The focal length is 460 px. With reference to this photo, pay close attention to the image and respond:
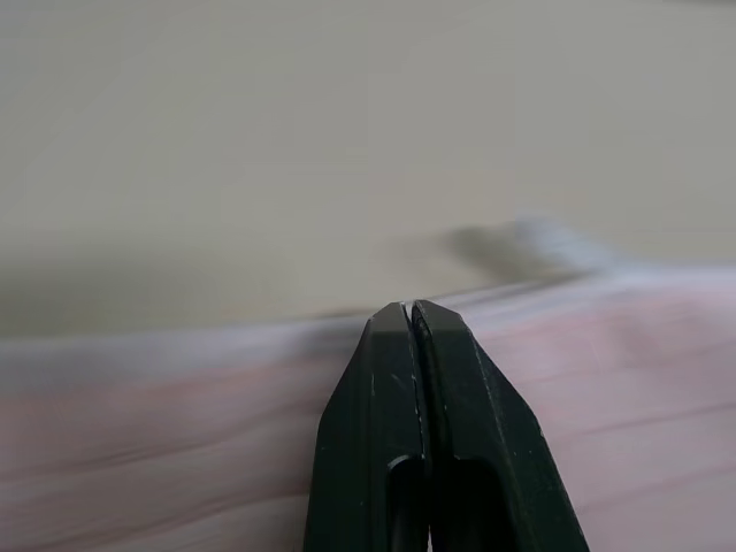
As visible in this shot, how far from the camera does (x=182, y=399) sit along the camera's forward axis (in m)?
0.09

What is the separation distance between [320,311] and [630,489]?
0.08m

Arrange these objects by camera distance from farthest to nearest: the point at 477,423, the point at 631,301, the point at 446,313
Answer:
the point at 631,301
the point at 446,313
the point at 477,423

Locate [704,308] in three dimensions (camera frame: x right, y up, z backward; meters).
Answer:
(0.090, -0.009, -0.120)

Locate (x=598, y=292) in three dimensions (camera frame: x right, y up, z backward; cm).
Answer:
(6.1, -0.4, -11.9)

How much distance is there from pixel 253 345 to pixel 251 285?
14 mm

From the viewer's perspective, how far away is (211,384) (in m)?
0.09

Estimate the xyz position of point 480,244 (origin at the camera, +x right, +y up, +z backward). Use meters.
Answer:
(0.032, 0.010, -0.132)

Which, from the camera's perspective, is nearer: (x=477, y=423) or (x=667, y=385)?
(x=477, y=423)

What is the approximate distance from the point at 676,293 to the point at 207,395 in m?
0.12

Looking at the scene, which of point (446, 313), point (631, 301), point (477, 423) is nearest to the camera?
point (477, 423)

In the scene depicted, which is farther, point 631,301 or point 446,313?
point 631,301

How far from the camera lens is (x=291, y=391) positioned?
0.310 ft

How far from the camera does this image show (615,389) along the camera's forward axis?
0.355 feet

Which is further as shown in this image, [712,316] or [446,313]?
[712,316]

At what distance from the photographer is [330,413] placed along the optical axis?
0.216 ft

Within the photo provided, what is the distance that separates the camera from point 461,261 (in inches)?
4.97

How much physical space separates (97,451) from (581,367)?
106 millimetres

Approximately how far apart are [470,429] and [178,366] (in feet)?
0.20

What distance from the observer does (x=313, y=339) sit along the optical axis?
3.98 inches

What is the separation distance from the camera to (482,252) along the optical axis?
129 mm

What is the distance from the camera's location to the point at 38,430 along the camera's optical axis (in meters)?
0.08
